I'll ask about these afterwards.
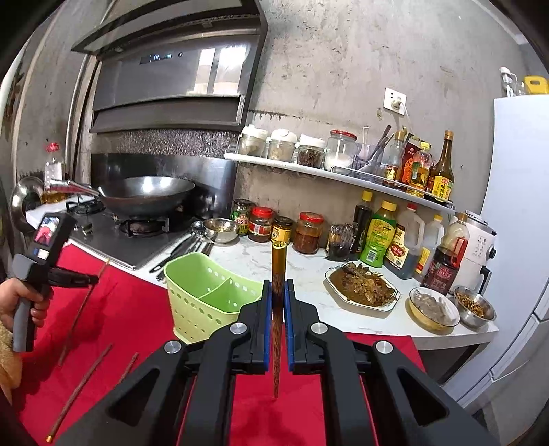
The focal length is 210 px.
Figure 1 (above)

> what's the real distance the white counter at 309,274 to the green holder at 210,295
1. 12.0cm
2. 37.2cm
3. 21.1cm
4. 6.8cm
2
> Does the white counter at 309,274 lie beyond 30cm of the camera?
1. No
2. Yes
2
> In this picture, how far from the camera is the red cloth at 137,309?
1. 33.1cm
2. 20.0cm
1
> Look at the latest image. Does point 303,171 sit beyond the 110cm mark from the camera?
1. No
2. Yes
1
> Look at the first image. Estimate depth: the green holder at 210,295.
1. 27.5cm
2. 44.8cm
1
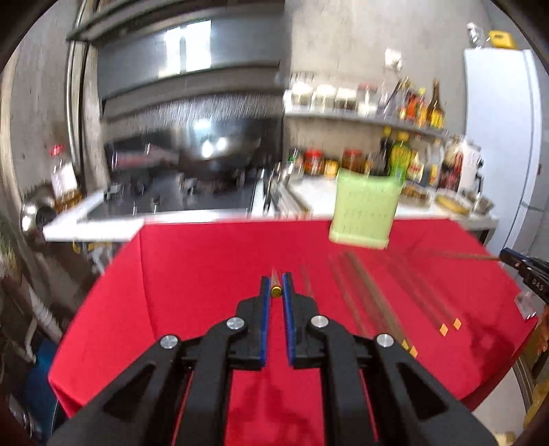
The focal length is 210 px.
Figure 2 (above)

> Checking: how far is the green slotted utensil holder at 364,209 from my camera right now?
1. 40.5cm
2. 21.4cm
1
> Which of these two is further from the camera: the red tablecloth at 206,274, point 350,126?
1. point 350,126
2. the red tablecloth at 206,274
1
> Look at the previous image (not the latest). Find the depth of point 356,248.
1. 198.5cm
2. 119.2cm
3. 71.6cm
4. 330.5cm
3
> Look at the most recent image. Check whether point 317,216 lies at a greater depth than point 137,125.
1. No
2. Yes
1
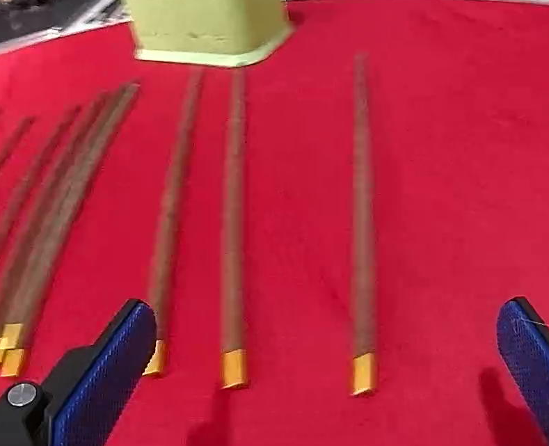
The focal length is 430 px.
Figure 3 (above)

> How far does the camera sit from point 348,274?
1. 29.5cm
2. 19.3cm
2
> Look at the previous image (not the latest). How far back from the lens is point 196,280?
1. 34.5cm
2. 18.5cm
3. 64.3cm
1
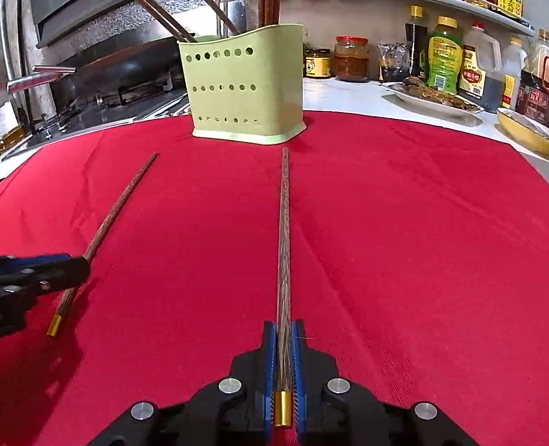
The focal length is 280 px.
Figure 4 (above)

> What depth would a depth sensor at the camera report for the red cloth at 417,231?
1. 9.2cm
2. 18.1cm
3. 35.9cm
2
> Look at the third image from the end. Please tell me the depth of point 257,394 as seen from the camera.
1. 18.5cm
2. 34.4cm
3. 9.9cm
1
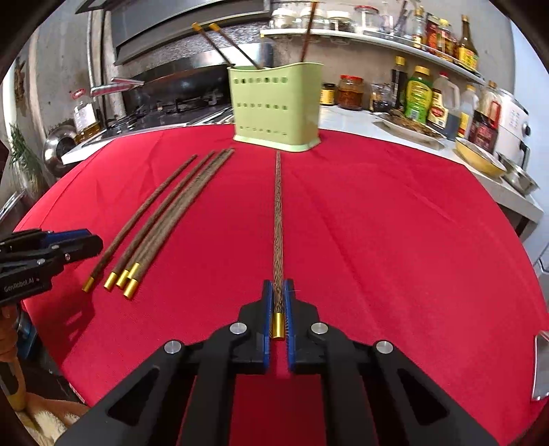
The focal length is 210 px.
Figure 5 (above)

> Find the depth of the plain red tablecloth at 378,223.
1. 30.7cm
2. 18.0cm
2
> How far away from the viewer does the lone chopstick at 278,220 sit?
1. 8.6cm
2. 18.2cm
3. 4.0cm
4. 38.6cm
2
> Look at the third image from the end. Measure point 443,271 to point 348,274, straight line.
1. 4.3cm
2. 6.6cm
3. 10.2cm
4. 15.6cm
1
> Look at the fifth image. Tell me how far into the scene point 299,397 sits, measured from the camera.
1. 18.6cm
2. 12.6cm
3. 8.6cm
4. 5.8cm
3
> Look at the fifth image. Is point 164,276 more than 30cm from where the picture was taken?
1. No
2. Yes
1
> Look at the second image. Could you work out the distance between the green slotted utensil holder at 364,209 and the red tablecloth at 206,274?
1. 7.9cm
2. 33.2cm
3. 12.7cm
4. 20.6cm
2
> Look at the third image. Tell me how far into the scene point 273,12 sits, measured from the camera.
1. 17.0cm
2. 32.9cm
2
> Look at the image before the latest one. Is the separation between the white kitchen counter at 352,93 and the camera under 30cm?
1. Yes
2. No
2
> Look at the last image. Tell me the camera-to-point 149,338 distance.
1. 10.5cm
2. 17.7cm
1
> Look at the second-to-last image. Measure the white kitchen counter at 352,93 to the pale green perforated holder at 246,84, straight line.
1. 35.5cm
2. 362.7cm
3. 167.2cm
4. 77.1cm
1
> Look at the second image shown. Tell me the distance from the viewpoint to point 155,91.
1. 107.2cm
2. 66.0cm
2
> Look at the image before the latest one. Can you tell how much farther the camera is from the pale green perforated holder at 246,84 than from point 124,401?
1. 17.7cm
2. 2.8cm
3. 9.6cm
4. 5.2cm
1
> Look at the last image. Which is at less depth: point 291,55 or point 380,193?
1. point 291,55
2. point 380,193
2
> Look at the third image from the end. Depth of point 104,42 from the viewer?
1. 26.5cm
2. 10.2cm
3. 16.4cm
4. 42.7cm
4
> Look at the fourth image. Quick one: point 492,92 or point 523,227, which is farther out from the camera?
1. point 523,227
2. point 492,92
2
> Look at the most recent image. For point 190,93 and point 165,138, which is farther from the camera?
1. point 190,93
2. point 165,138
1
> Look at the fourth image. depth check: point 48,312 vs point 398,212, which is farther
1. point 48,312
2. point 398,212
2
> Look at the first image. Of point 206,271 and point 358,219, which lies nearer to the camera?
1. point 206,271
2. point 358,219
1
